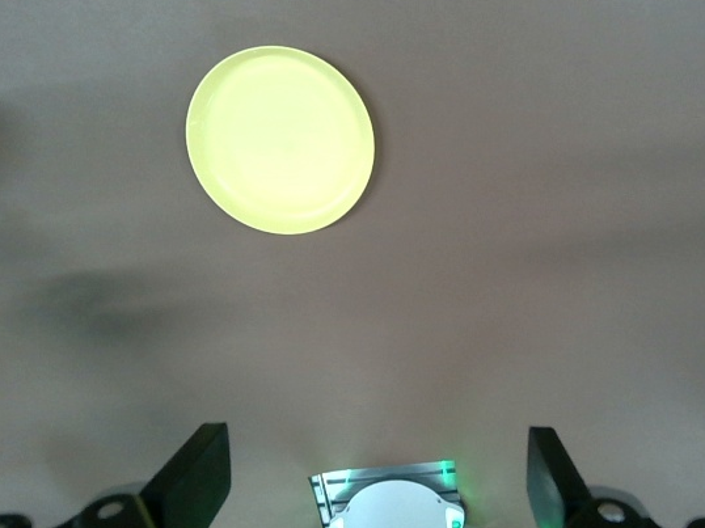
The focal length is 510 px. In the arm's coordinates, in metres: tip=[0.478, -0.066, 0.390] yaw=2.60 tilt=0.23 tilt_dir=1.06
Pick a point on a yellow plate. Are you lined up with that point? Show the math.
Yellow plate: pixel (278, 125)
Going straight down, the gripper lands at: (400, 183)
Gap right in the picture ~ -0.120 m
Gap up in the picture ~ 0.061 m
Picture right, in the arm's axes = (cos(yaw), sin(yaw)) = (cos(2.60), sin(2.60)) = (-0.857, 0.516)
Picture up, in the arm's axes = (-sin(yaw), cos(yaw)) = (-0.516, -0.857)
Move = gap right * picture right + gap up * picture up = -0.120 * (-0.857, 0.516) + 0.061 * (-0.516, -0.857) = (0.071, -0.114) m
Goal = tip + move = (0.478, -0.066) + (0.071, -0.114) = (0.549, -0.180) m
Distance to move = sqrt(0.071**2 + (-0.114)**2) = 0.134 m
Lined up (within 0.02 m)? 0.134 >= 0.02, so no
